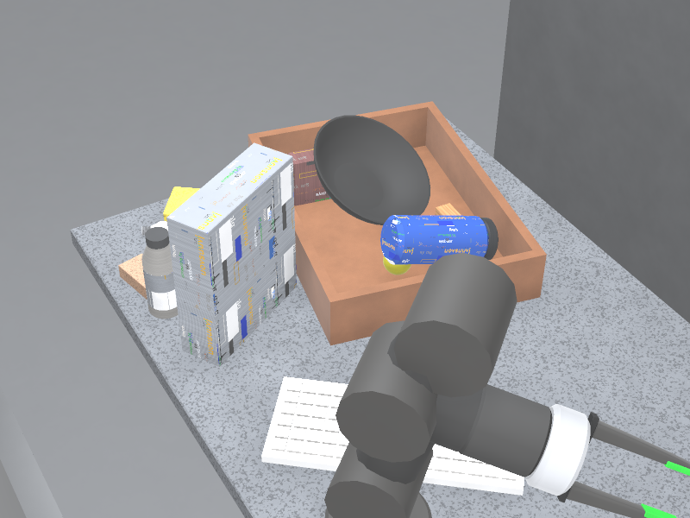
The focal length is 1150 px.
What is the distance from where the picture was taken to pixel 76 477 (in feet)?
7.293

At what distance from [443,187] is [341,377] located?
43.0cm

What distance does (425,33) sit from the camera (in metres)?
3.597

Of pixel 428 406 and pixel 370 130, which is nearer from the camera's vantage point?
pixel 428 406

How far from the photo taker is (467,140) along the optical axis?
185.3 cm

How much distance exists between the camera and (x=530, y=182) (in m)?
1.992

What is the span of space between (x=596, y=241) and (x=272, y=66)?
5.786 ft

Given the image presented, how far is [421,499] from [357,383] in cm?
29.0

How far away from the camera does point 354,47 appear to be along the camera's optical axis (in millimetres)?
3523

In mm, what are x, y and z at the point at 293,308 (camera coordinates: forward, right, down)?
(1539, -69, 67)

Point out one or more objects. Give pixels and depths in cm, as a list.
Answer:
- bowl (370, 169): 168.6 cm
- jar (436, 237): 151.9 cm

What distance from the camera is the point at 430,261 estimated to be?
60.41 inches

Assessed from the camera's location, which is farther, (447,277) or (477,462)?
(477,462)

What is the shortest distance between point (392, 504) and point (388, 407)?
0.573 ft

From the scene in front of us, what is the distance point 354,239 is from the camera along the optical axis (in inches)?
64.92

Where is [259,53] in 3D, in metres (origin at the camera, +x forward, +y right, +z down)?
(3.492, -0.261, -0.624)

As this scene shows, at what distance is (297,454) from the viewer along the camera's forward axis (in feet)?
4.345

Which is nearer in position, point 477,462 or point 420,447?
point 420,447
